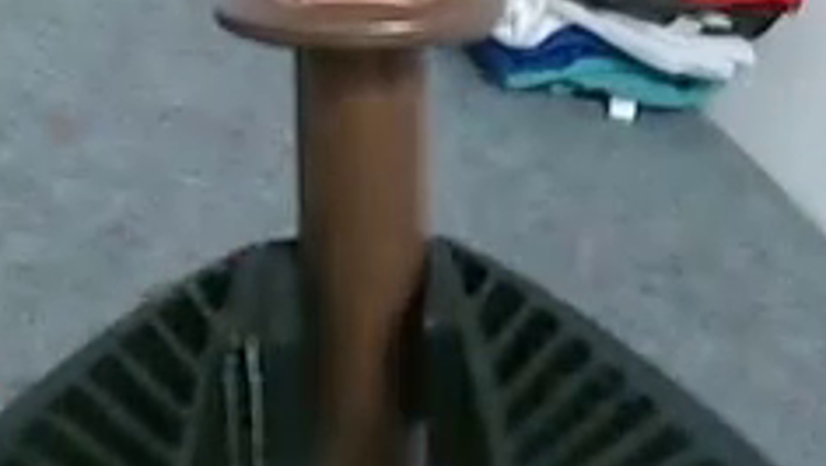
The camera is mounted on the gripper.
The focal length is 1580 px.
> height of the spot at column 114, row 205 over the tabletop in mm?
0
